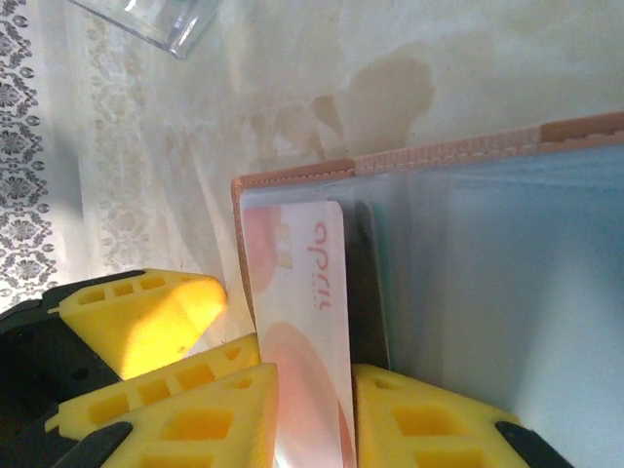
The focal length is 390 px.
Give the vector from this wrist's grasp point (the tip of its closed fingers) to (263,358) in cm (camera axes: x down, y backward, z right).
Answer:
(0.0, -1.8, -1.5)

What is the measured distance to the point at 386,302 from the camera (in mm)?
88

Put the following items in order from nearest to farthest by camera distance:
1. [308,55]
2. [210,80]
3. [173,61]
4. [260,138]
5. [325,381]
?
[325,381], [308,55], [260,138], [210,80], [173,61]

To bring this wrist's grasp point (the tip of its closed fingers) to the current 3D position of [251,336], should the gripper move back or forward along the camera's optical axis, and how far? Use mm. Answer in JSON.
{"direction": "forward", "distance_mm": 32}

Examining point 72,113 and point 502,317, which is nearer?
point 502,317

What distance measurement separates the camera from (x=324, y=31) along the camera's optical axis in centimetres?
10.2

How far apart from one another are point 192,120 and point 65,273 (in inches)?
20.50

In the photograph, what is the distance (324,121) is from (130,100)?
0.695 feet

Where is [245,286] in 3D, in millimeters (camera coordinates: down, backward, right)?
(19, -154, -27)

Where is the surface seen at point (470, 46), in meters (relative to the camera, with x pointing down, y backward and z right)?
(-0.036, -0.071, 0.030)

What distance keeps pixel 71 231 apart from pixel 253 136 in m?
0.55

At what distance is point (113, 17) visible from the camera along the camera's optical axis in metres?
0.16

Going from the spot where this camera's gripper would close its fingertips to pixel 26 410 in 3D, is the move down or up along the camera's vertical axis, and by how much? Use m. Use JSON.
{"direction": "down", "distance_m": 0.021}

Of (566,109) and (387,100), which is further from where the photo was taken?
(387,100)

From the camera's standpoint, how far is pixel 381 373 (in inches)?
3.26

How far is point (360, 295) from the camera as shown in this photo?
94 millimetres

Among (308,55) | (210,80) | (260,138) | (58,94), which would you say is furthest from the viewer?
(58,94)

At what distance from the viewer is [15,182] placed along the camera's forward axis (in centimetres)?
51.4

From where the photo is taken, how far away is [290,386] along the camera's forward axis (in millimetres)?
99

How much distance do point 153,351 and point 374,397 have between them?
0.12m

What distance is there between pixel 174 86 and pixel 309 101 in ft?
0.38

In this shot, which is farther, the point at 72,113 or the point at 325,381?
the point at 72,113

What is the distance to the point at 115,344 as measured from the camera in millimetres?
154

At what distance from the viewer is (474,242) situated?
73 mm

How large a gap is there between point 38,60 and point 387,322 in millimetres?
608

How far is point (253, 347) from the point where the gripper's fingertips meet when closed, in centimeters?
3.2

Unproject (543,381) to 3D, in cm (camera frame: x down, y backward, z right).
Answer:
(2.4, -6.3, 3.8)
